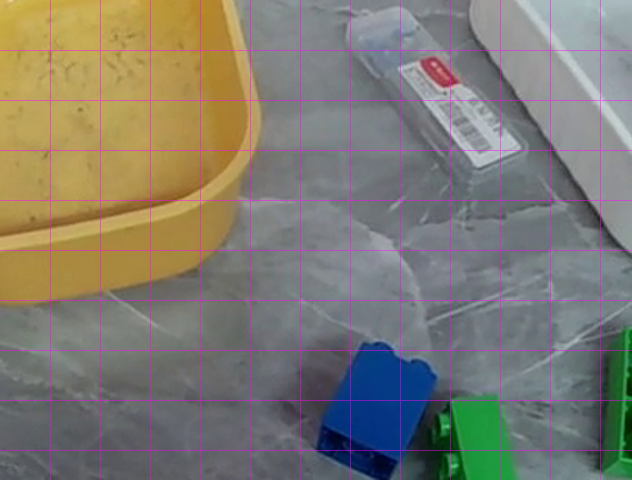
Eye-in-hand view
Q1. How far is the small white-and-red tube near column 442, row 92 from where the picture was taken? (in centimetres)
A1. 37.6 cm or so.

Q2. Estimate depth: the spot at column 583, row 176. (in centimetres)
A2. Estimated at 35.5 cm.

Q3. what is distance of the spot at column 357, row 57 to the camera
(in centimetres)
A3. Approximately 41.3 cm.

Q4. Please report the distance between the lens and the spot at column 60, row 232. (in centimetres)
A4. It's about 25.7 cm away.

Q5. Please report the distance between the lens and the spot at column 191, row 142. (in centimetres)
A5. 36.4 cm.

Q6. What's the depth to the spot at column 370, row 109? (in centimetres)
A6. 39.0 cm.

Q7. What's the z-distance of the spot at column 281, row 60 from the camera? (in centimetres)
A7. Maybe 40.7 cm.

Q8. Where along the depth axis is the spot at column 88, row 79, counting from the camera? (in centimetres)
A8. It's 38.3 cm away.

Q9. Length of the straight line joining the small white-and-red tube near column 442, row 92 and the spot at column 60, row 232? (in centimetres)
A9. They're about 21.3 cm apart.

